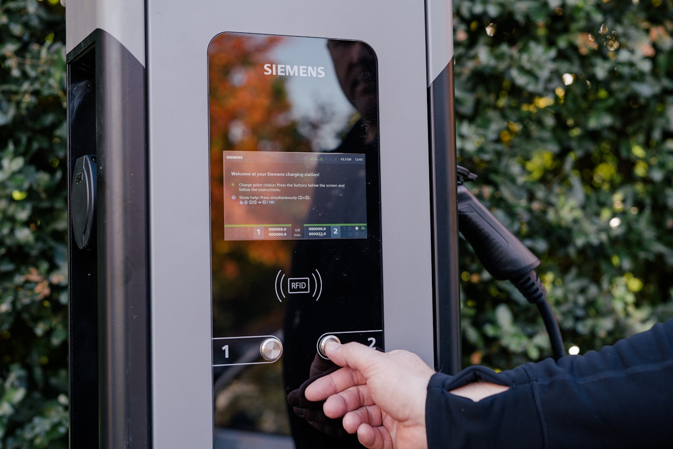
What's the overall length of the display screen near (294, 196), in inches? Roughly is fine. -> approx. 6 inches
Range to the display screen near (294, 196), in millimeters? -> approx. 993 millimeters
